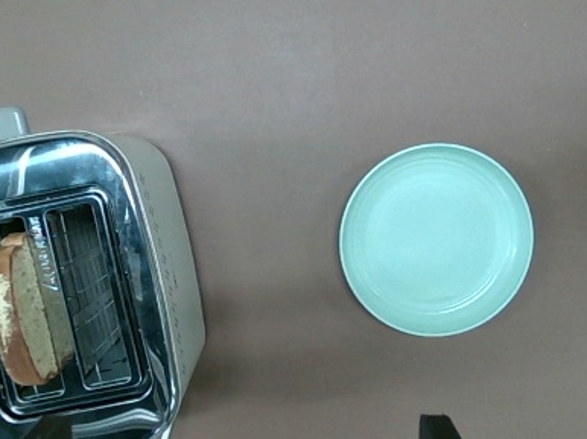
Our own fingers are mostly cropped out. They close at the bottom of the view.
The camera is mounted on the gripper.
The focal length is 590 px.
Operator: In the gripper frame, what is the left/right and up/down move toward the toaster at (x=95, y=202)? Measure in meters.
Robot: Move the gripper 0.129 m to the left and 0.041 m up.
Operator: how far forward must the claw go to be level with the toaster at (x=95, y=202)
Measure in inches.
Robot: About 10.6 in along the axis.
